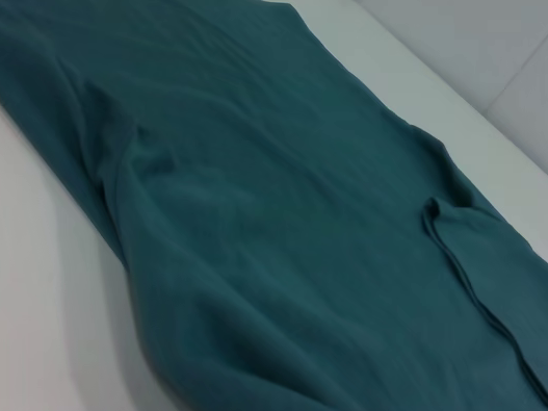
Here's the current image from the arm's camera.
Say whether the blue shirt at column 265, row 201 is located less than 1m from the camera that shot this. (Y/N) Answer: Y
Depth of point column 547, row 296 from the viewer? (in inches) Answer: I'd say 20.0in.
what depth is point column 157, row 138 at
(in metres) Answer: The camera is 0.380m from point column 157, row 138.
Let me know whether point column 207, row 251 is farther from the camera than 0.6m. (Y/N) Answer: N
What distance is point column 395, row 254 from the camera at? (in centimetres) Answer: It's roughly 44.0cm from the lens.
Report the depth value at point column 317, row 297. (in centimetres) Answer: 34.6cm or so.
